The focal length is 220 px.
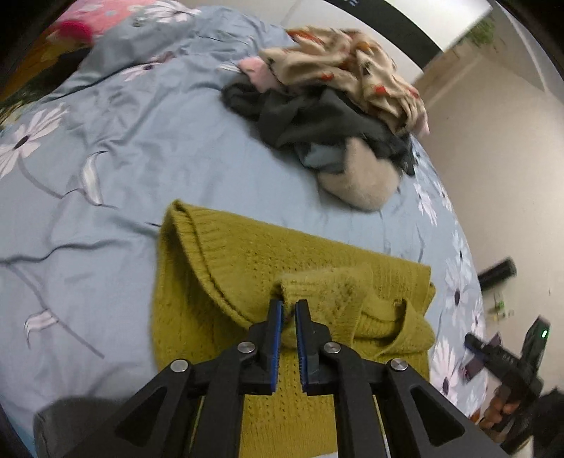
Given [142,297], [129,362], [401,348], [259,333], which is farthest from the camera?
[401,348]

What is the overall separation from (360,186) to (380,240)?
0.121 meters

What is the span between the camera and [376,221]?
397mm

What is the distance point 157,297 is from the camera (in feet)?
0.588

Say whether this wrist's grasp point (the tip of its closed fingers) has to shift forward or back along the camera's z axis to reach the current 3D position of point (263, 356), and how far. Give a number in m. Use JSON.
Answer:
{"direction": "back", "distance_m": 0.058}

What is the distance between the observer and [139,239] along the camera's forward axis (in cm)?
20.8

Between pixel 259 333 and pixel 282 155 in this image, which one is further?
pixel 282 155

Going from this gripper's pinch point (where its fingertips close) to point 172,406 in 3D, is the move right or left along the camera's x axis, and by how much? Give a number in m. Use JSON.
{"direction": "left", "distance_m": 0.032}

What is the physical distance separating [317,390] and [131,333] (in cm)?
19.6

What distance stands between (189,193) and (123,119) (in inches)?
7.50

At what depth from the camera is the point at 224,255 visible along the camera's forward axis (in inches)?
7.63

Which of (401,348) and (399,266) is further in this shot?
(399,266)

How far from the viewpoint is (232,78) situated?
14.51 inches

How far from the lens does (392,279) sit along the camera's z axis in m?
0.300

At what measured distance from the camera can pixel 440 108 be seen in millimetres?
1939

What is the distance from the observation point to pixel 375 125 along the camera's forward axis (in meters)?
0.295

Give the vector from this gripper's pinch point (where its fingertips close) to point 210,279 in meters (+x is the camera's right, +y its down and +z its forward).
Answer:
(-0.063, -0.007, 0.047)

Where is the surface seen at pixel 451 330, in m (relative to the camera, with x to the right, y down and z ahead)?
(0.433, 0.217, 0.405)

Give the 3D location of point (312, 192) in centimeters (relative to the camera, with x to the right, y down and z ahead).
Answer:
(4.7, -9.0, 35.0)

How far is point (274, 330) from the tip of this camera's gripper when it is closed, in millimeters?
43

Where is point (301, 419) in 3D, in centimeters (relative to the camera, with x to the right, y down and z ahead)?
(1.8, 17.6, 16.8)

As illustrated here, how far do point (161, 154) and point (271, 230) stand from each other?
206 millimetres

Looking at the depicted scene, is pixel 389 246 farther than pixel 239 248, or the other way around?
pixel 389 246

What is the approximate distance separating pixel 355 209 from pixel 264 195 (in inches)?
6.87

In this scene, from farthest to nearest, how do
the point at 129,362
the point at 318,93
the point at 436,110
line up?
the point at 436,110 > the point at 318,93 > the point at 129,362

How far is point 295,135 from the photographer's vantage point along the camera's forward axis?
1.033 feet

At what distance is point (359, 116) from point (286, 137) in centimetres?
12.4
